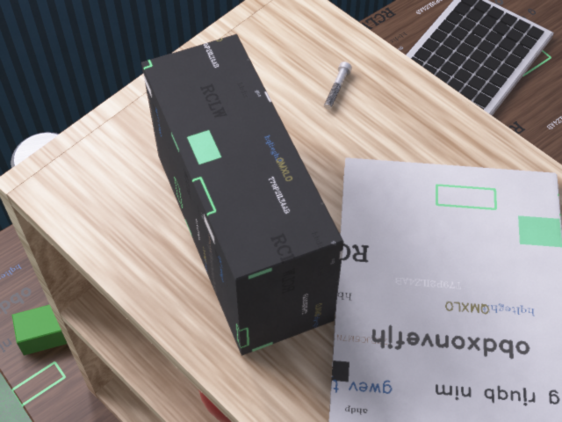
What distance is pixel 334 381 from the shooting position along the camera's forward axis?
536mm

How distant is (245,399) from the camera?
0.54 m

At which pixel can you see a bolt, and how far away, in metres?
(337, 83), 0.657 metres

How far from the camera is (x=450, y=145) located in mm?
638

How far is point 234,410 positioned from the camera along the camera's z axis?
53.8 cm

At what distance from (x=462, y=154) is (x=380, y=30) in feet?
1.94

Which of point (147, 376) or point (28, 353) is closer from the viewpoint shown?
point (147, 376)

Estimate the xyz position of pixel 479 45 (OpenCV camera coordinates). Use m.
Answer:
(0.246, -0.205, 1.157)

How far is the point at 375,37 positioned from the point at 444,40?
1.641 feet

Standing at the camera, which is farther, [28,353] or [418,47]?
[418,47]

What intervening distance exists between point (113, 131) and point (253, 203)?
0.18 m

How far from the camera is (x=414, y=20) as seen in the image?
1201mm

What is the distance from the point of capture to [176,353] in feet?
1.82

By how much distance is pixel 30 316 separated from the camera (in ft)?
3.09

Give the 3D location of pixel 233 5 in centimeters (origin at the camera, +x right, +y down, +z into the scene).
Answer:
(-8.0, -34.5, 157.2)

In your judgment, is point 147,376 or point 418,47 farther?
point 418,47

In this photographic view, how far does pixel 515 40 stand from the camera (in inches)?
45.74

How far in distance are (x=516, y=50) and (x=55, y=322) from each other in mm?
639
